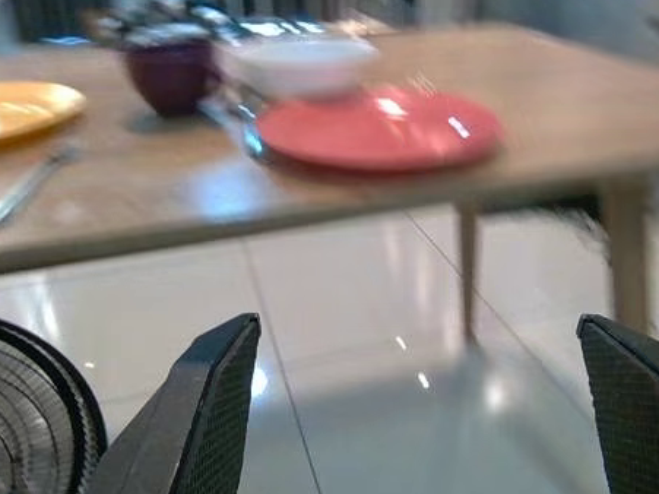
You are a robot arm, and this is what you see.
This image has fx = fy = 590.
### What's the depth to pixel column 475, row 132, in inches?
About 19.5 in

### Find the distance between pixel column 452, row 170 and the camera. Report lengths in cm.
About 46.7 cm

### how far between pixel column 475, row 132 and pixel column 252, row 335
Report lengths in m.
About 0.429 m

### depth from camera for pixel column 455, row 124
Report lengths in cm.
About 51.3 cm

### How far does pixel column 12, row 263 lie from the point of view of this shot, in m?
About 0.391 m

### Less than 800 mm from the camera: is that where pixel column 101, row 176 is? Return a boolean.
True

